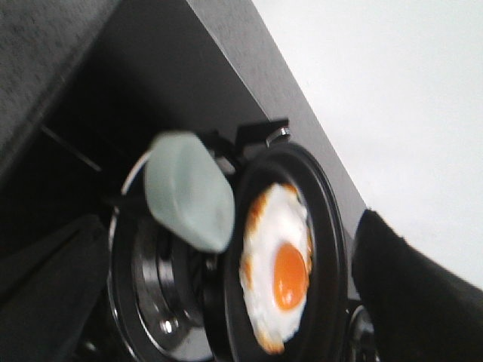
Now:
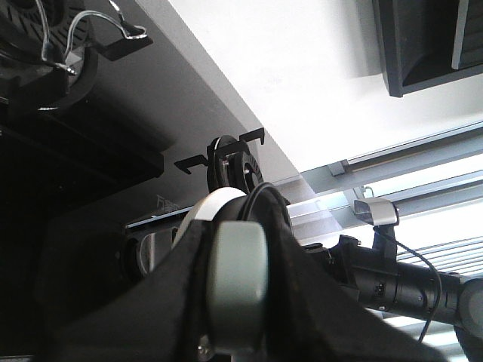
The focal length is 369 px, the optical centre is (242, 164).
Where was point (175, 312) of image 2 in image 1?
on the gripper
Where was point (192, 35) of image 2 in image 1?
[350, 182]
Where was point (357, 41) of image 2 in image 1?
out of view
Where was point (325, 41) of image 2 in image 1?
out of view
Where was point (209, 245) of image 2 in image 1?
on the gripper
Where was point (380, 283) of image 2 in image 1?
out of view
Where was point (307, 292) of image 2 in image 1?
on the gripper
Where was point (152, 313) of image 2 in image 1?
on the gripper
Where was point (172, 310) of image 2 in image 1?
on the gripper
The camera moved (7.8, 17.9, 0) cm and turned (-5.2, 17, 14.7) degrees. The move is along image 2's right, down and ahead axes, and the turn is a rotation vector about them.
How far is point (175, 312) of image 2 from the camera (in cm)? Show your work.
In image 1: it moves with the camera, so can't triangulate
Depth ≈ 6.9 cm
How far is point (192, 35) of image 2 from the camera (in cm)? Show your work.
In image 1: (350, 182)
Lens distortion: small
Corrected for the turn = (350, 182) rotated by (5.2, -17, -14.7) degrees = (236, 135)
Parallax in y = 135 - 35 = 100 px
Pixels from centre = 135 - 164 = -29 px
Depth = (focal length · move down - pixels from centre · move ahead) / parallax = (369 · 17.9 - (-29) · 0) / 100 = (6605.1 - 0) / 100 = 6605.1 / 100 = 66.1 cm
